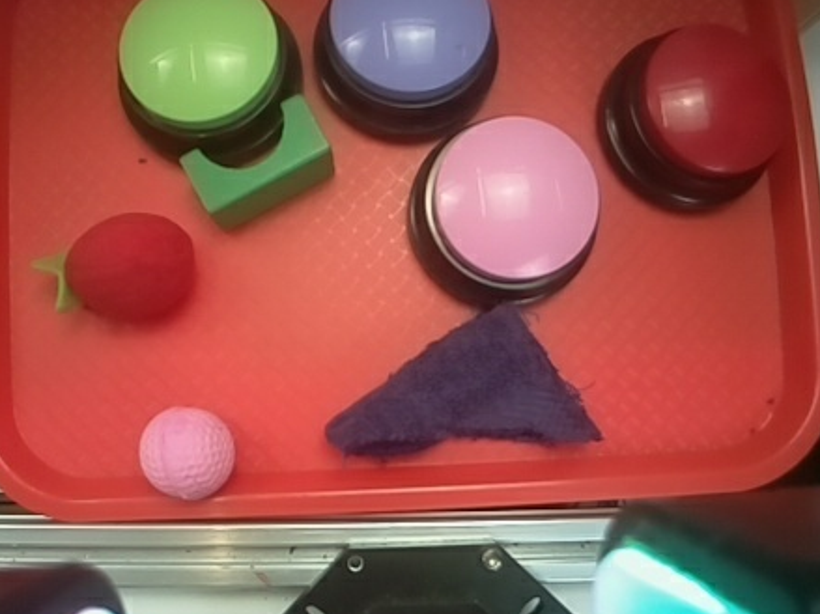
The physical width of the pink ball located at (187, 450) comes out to 4.1 cm.
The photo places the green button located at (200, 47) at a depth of 26.0 cm.
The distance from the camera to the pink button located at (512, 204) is 26.4 cm.
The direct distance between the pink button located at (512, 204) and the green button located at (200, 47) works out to 15.1 cm.
